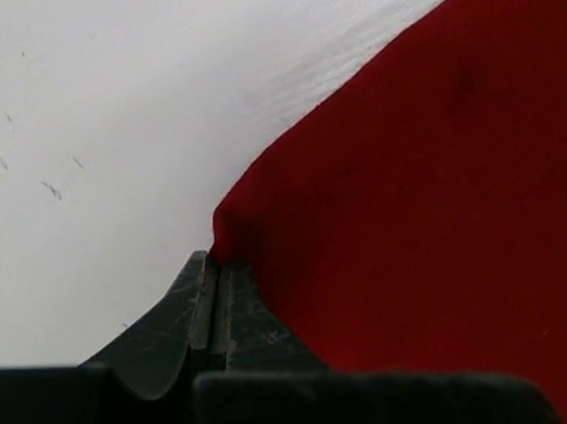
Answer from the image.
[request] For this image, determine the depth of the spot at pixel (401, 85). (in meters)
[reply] about 0.159 m
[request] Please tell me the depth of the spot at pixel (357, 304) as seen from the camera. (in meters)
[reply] about 0.186 m
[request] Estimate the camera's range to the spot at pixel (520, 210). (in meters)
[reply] about 0.161 m
